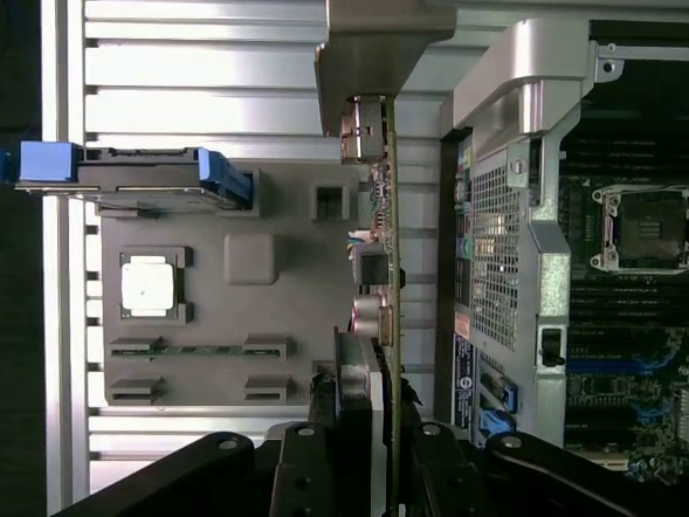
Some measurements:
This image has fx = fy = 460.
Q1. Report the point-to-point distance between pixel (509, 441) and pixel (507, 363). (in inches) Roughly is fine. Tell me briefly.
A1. Around 7 in.

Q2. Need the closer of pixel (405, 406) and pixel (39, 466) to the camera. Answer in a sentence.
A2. The nearer one is pixel (405, 406).

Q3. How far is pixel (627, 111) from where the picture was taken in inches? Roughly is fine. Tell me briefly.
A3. Around 14 in.

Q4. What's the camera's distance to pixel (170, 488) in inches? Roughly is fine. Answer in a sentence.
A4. Its depth is about 3 in.

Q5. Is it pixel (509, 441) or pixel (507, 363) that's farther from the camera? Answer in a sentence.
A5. Pixel (507, 363), it's more distant.

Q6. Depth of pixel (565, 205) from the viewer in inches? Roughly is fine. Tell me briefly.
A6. 15 in, roughly.

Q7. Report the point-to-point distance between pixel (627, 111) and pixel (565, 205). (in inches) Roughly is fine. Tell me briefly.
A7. Roughly 3 in in a straight line.

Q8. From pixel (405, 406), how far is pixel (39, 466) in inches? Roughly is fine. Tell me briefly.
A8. About 60 in, straight-line.

